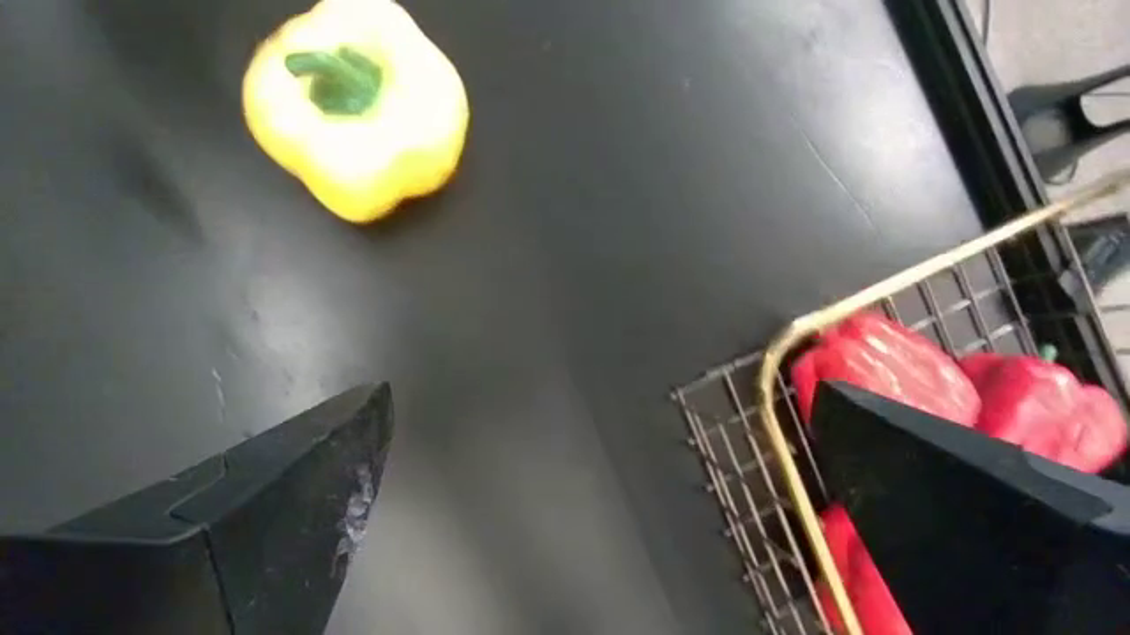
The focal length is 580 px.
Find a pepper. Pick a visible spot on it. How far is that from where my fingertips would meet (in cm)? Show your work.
Where the fingertips would meet: at (624, 417), depth: about 10.9 cm
Pepper: at (359, 106), depth: about 20.8 cm
Ahead = object depth - fingertip depth = 20.8 - 10.9 = 9.9 cm
Right of the fingertips: about -8.6 cm
Down from the fingertips: about -9.5 cm
Total distance = sqrt(ahead^2 + right^2 + down^2) = sqrt(9.9^2 + (-8.6)^2 + (-9.5)^2) = 16.2 cm
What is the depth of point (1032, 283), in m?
0.354
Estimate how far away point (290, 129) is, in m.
0.209
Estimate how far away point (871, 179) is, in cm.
34.0
